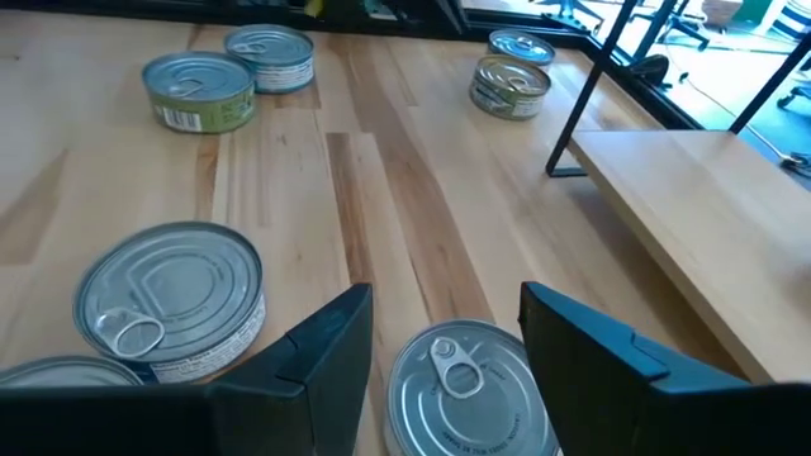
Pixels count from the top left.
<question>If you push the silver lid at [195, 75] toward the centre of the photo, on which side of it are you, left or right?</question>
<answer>left</answer>
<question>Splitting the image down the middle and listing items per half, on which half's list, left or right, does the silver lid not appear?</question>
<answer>right</answer>
